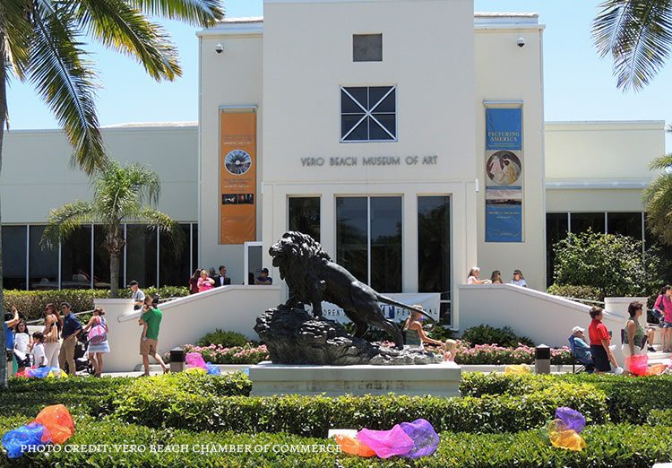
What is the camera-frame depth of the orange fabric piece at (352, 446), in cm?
748.4
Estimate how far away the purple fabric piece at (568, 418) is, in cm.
805.5
